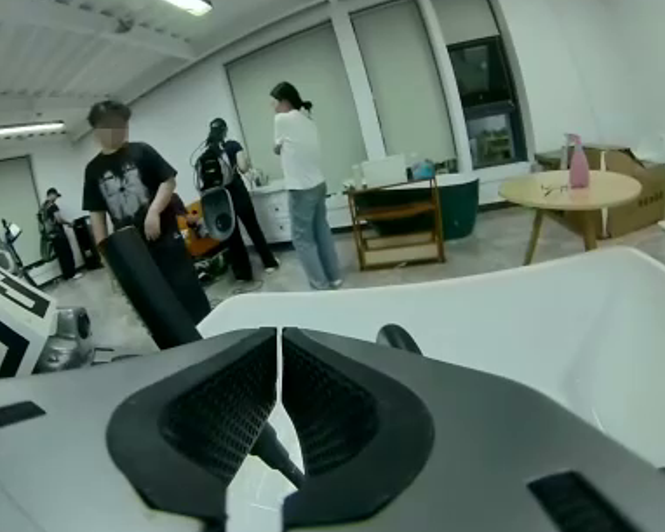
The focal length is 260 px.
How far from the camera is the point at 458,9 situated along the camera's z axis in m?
1.959

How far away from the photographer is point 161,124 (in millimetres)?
2899

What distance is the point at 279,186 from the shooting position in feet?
8.443

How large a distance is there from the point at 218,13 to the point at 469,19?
277.6 centimetres

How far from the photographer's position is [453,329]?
82.6cm

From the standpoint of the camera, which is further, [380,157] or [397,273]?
[380,157]

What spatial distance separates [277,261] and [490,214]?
231.2cm

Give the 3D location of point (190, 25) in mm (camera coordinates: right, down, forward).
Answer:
(-1458, -2532, 1789)

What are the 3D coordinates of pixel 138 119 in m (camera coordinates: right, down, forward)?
(-2.945, -2.140, 2.909)

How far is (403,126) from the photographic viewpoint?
2664mm

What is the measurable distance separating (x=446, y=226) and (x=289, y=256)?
5.148ft

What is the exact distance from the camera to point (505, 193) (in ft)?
3.128

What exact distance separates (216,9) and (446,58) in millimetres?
2498

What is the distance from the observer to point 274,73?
8.321 feet

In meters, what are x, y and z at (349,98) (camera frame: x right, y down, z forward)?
(0.247, -1.865, 2.601)

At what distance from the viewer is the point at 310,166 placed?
63.03 inches

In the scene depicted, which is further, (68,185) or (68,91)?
(68,185)

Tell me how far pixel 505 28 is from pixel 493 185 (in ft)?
5.632

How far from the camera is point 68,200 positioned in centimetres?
333.8

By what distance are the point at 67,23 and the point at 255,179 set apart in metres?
2.435

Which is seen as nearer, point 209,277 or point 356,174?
point 356,174
